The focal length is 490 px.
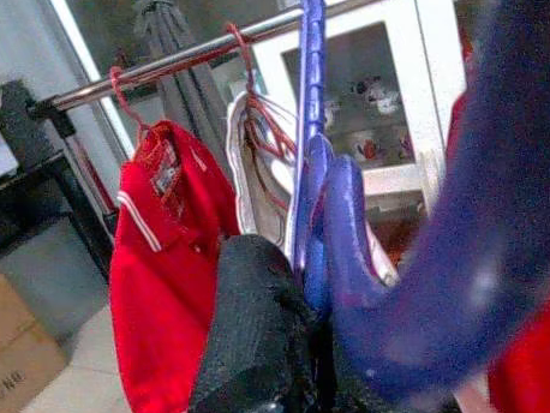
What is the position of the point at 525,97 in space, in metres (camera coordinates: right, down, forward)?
(0.032, -0.014, 0.064)

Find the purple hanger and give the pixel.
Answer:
(312, 127)

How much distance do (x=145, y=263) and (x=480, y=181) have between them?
1.447ft

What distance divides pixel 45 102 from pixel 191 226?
24.5cm

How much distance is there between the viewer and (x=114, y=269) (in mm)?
465

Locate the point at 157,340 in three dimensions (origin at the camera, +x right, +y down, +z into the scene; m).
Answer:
(-0.115, 0.131, 0.470)

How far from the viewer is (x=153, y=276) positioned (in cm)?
47.2

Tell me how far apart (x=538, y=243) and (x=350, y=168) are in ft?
0.10

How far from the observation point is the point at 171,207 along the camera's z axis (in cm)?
56.8

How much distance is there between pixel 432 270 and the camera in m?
0.07

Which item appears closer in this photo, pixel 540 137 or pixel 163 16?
pixel 540 137

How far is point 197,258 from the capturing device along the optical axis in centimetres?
54.2

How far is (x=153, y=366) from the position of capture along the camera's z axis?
1.534ft

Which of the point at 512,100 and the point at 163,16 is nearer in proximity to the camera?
the point at 512,100

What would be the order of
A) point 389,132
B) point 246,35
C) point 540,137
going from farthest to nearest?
point 389,132 > point 246,35 > point 540,137

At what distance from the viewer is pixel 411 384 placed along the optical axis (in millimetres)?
65

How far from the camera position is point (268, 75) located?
100.3cm
